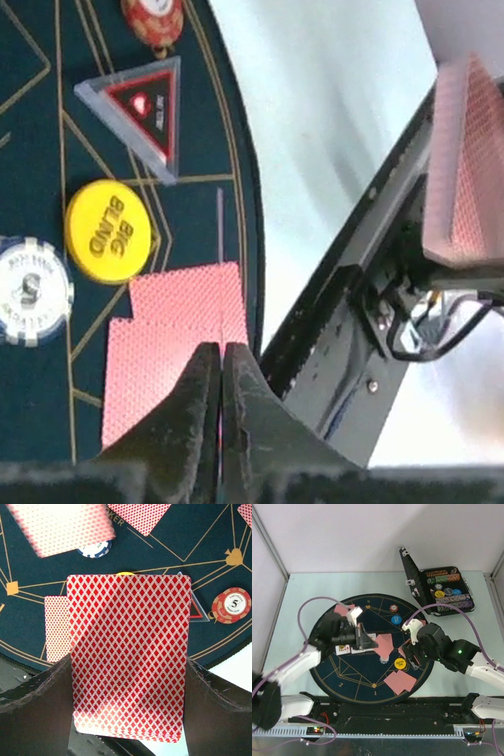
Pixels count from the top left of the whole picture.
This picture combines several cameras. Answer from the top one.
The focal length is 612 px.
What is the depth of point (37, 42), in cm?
28.6
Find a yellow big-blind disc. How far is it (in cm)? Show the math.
Position in the image: (108, 230)
Edge pixels: (108, 179), (108, 284)
Span in the image = 284 - 179 = 105 px
Physical span: about 5.2 cm
Depth = focal length * physical span / span in the image = 612 * 5.2 / 105 = 30.3 cm
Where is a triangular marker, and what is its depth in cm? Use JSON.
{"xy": [139, 110], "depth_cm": 31.9}
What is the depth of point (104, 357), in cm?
30.3
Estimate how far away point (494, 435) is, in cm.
72.4
